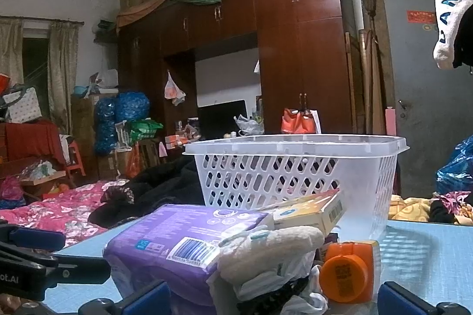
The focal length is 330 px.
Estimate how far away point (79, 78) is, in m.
3.24
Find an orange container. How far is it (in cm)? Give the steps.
Position in the image: (350, 272)
Edges: (349, 242), (349, 303)
Size in the image = 303 - 242 = 61 px
Actual size: about 4.1 cm
Depth = focal length * actual size / size in the image = 330 * 4.1 / 61 = 22.2 cm
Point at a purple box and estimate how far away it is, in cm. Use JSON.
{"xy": [173, 244], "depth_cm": 21.0}
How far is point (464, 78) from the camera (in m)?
2.26
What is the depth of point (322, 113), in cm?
254.3
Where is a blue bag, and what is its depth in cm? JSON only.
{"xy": [469, 168], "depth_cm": 142.4}
